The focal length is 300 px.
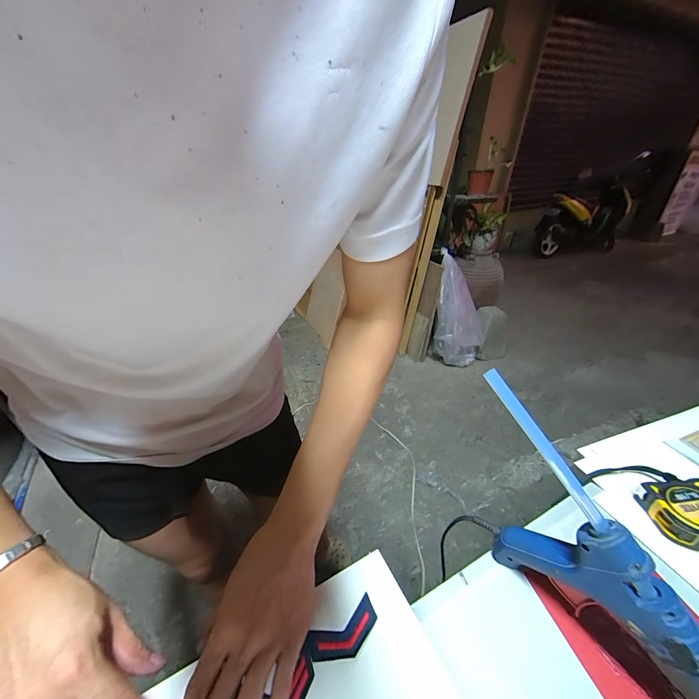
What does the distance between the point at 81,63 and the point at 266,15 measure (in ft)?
0.281

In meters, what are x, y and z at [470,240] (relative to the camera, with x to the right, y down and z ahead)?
(0.733, -0.662, 1.803)

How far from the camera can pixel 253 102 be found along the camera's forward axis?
158mm

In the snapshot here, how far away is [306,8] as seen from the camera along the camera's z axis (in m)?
0.152

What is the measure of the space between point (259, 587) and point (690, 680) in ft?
1.056

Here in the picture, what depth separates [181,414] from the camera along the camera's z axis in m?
0.356

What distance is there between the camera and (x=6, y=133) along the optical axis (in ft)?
0.405

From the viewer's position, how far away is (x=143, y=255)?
6.69 inches

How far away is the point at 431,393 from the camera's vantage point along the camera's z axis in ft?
5.483

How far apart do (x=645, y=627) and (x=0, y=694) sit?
1.479 ft

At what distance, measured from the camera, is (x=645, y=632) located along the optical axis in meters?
0.222

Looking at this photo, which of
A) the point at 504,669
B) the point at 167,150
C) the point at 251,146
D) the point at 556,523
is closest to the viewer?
the point at 167,150

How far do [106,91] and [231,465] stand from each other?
55.6 cm

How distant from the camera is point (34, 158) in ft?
0.427

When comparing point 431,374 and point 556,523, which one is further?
point 431,374

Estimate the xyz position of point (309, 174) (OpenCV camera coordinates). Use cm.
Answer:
(-2.6, -11.3, 19.2)

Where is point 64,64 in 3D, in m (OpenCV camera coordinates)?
(-0.110, -0.110, 0.115)

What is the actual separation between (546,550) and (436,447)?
1.100 metres

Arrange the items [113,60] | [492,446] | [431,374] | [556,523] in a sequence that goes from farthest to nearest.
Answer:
[431,374] → [492,446] → [556,523] → [113,60]

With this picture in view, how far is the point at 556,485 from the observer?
116.7 cm

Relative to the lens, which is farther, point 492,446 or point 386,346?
point 492,446

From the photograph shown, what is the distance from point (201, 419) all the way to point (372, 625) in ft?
0.923

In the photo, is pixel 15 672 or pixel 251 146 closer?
pixel 251 146
